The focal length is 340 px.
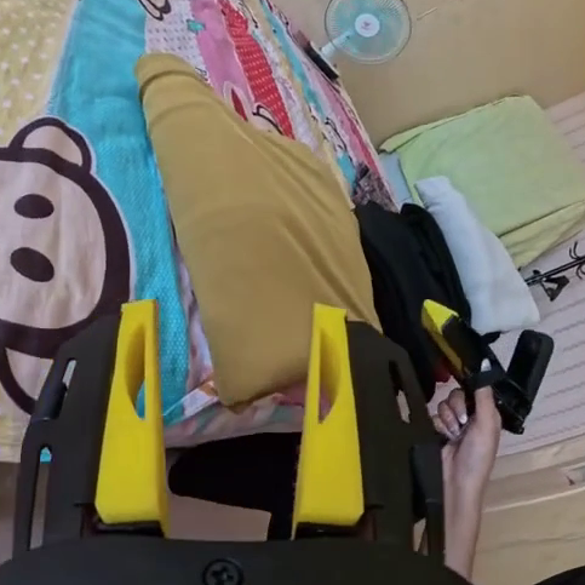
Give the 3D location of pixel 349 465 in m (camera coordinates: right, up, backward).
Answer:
(0.014, -0.038, -0.071)

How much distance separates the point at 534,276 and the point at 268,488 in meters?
2.232

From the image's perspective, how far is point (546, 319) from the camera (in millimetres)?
2025

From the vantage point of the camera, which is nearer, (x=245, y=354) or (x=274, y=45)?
(x=245, y=354)

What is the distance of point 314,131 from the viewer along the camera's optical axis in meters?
0.776

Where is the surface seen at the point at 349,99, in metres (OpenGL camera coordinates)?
(0.298, 0.925, -1.518)

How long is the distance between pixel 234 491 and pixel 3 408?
1.718 ft

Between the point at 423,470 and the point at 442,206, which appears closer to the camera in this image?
the point at 423,470

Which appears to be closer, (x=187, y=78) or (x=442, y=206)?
(x=187, y=78)

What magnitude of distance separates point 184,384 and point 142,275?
0.268 feet

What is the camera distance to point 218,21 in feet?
2.070

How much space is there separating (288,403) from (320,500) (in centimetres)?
27.3

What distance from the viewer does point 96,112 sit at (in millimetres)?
241

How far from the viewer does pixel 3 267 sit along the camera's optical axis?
0.138 m

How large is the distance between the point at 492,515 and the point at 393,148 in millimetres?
2233

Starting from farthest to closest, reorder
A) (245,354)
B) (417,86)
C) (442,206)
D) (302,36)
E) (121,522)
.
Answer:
(417,86), (302,36), (442,206), (245,354), (121,522)

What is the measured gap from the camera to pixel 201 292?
0.796ft

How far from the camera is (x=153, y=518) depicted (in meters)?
0.055

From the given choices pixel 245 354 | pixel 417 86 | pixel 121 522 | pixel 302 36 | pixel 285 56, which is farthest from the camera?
pixel 417 86

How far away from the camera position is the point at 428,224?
70.5 cm

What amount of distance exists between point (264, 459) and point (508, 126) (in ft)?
8.262

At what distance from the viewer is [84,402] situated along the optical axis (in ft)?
0.236

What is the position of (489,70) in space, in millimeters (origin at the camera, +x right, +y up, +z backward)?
(1342, 1445, -1810)
